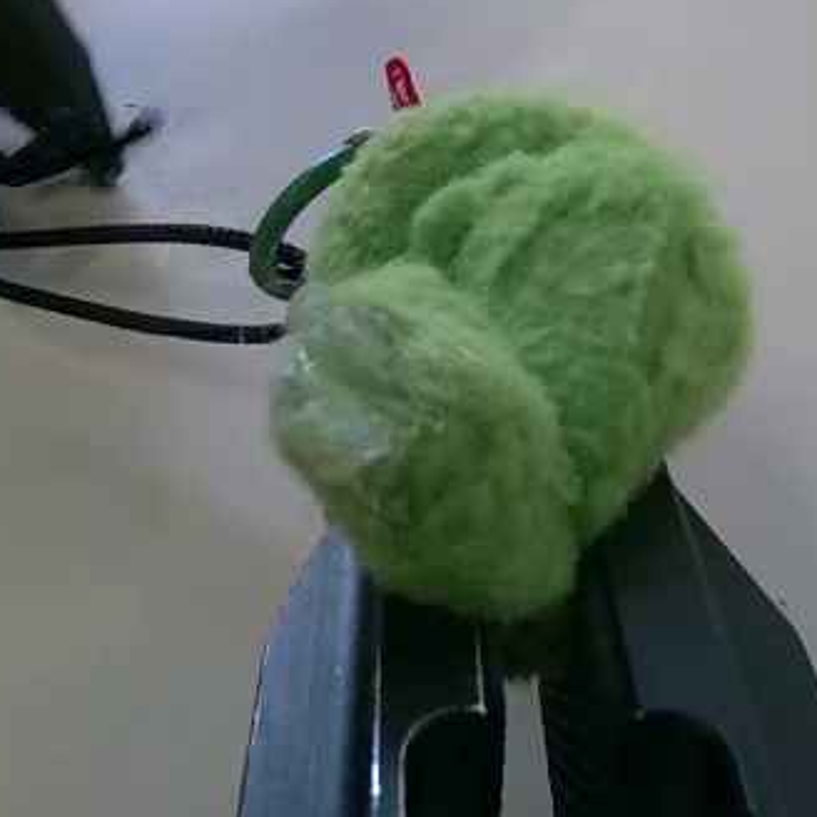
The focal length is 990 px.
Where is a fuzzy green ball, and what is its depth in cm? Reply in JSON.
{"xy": [509, 374], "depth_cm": 6.2}
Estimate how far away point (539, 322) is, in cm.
6.7
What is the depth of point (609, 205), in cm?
6.8
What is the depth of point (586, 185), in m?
0.069
